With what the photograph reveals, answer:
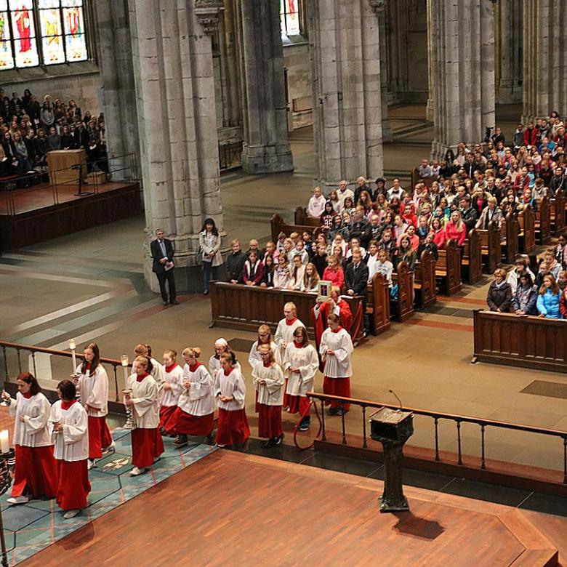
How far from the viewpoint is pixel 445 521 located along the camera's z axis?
12492 mm

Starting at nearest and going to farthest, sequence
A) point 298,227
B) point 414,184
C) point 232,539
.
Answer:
1. point 232,539
2. point 298,227
3. point 414,184

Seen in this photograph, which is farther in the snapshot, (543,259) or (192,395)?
(543,259)

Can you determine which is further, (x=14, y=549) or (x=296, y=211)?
(x=296, y=211)

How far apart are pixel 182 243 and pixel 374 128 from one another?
6.66m

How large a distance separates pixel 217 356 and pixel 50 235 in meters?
14.5

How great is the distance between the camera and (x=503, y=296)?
707 inches

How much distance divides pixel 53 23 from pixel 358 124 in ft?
47.4

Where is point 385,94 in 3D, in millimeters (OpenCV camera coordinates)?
(3714, -6860, 41094)

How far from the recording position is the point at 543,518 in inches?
497

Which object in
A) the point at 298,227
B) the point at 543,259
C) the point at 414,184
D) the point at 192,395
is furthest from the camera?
the point at 414,184

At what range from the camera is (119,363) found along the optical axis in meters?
15.9

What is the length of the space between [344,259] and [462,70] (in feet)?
46.7

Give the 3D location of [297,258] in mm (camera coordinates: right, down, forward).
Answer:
(245, -434, 19562)

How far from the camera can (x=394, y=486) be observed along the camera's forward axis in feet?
41.7

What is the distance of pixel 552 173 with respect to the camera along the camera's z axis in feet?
89.2

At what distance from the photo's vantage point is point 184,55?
865 inches

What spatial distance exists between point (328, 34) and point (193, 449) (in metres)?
13.8

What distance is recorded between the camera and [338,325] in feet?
51.5

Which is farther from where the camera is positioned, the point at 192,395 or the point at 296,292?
the point at 296,292

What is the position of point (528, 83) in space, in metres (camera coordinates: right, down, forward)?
(8.67, -7.05, 39.94)

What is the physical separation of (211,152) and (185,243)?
6.23ft

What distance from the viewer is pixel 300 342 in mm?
15188
